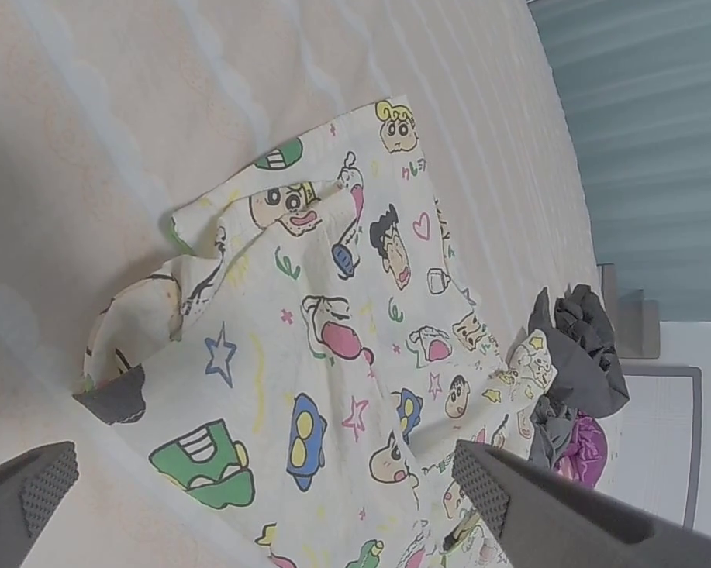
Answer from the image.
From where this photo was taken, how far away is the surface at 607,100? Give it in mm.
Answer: Looks like 1276 millimetres.
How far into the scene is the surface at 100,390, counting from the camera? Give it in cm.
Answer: Roughly 11.9 centimetres from the viewpoint.
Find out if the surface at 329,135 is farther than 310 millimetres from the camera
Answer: No.
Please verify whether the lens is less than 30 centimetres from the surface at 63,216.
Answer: Yes.
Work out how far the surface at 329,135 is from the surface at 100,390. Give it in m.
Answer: I get 0.194 metres.
